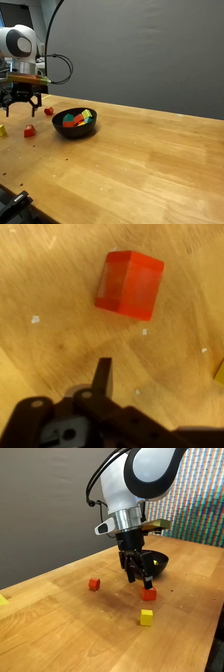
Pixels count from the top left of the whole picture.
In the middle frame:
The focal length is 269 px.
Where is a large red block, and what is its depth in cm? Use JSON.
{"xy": [132, 286], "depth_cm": 16.9}
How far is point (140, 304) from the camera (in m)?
0.17
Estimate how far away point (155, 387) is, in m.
0.23
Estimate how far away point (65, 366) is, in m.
0.20
